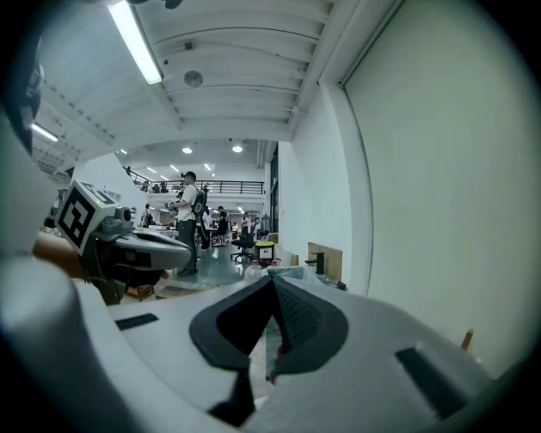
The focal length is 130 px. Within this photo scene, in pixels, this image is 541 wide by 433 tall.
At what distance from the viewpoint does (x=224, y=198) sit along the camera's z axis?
173.23 inches

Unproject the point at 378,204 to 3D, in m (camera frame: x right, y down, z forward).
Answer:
(0.728, -0.078, 0.719)

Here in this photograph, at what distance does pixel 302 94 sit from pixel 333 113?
2.586 ft

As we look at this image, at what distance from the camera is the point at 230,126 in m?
1.927

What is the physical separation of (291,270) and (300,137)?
1852 mm

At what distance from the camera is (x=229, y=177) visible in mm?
4419

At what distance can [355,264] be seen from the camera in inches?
29.28

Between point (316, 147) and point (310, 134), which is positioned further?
point (310, 134)

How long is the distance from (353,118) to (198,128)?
2.364m

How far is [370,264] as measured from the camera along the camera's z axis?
29.02 inches

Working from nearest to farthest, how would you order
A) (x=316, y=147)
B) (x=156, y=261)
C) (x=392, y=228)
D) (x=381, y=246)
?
(x=156, y=261) → (x=392, y=228) → (x=381, y=246) → (x=316, y=147)

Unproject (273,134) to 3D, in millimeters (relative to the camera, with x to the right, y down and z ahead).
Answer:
(43, -1458, 2043)

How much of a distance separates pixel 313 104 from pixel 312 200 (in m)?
1.256

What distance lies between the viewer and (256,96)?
4.765 ft

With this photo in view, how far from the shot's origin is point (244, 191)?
4.493 meters

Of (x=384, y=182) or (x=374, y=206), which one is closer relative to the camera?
(x=384, y=182)

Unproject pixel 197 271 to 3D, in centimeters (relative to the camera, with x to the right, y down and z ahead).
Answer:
(-144.9, 111.2, 227.5)

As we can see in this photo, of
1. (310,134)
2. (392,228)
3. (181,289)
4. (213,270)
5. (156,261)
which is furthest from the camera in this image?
(213,270)

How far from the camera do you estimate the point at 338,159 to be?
0.903 metres

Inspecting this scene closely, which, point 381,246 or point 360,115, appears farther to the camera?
point 360,115

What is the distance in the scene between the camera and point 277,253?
93.92 inches

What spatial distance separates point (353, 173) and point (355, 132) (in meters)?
0.410

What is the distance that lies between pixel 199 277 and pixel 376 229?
257.1cm
